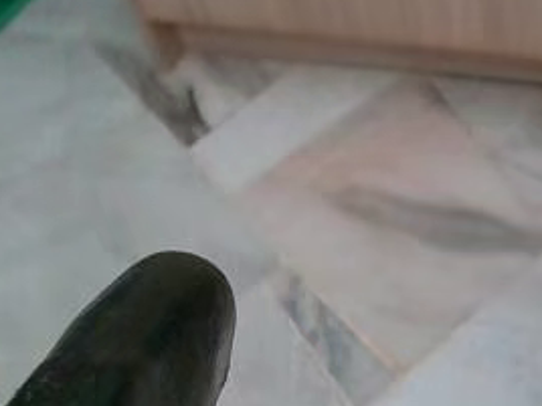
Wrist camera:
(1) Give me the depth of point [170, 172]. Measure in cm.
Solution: 103.5 centimeters
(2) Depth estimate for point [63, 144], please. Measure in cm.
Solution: 111.1 centimeters
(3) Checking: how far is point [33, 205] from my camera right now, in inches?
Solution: 41.5 inches
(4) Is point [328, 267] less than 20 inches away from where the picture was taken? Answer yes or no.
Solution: no
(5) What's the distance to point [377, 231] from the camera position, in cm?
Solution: 90.5 centimeters
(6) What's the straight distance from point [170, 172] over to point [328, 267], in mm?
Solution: 253 millimeters
